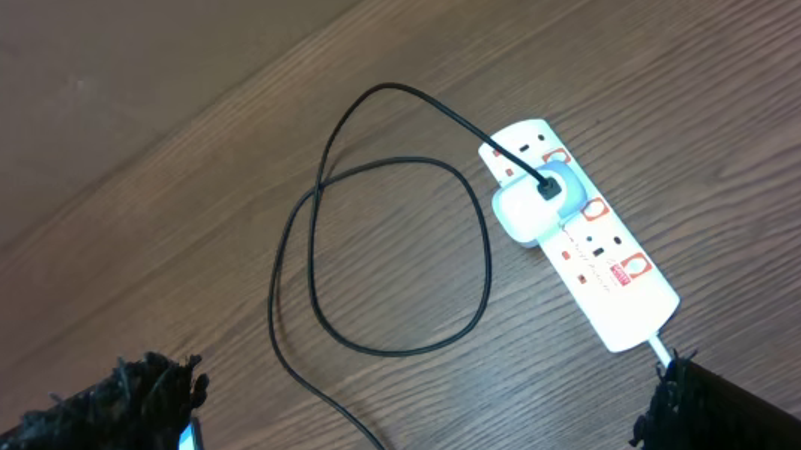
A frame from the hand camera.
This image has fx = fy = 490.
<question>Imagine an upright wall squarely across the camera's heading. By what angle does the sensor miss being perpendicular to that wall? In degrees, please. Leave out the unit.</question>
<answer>26</answer>
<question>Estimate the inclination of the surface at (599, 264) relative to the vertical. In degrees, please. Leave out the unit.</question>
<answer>87</answer>
